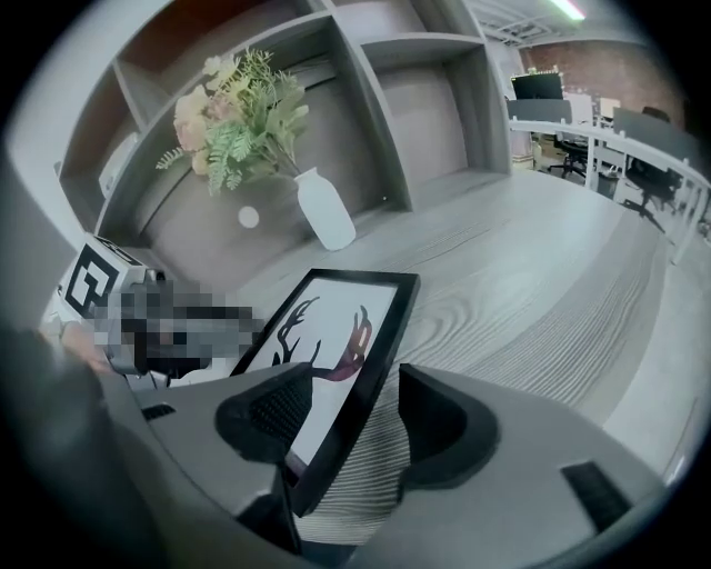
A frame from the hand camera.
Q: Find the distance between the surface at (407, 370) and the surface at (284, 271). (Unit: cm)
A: 27.8 cm
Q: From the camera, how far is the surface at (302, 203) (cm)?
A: 23.7 cm
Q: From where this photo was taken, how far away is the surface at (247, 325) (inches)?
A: 5.7 in
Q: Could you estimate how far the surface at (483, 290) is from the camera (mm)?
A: 123 mm
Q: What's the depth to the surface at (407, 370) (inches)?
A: 3.8 in
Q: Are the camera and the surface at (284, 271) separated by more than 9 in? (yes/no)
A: Yes
